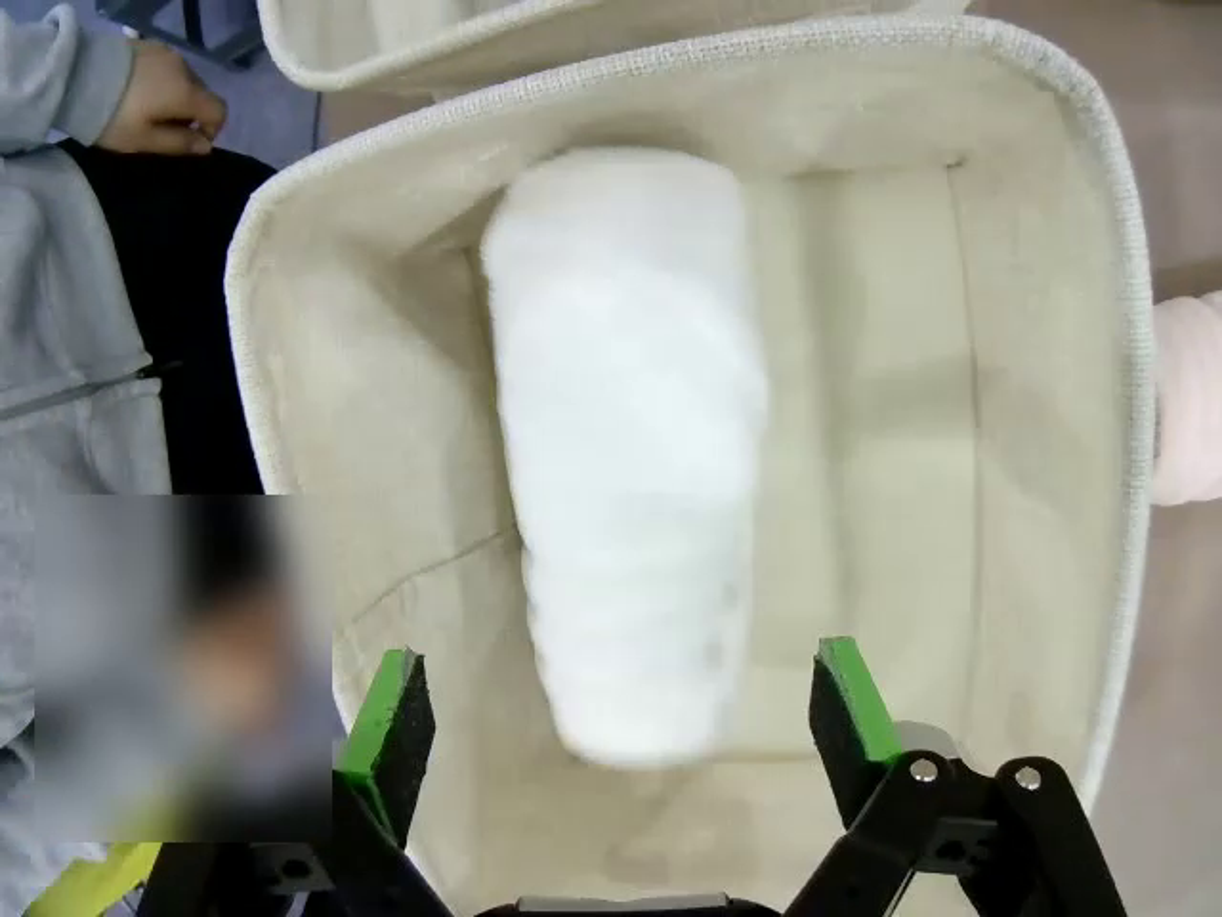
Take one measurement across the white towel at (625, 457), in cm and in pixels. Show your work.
True size: about 8.6 cm
Opposite edges: (508, 473), (762, 439)
Size in pixels = sqrt((762 - 508)^2 + (473 - 439)^2) = 256 px
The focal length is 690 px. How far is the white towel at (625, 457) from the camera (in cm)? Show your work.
Depth = focal length * true size / size in pixels = 690 * 8.6 / 256 = 23.2 cm
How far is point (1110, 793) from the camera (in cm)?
27.8
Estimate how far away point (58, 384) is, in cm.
28.4
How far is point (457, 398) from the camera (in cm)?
25.6
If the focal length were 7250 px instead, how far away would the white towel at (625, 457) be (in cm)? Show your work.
Depth = focal length * true size / size in pixels = 7250 * 8.6 / 256 = 243.6 cm
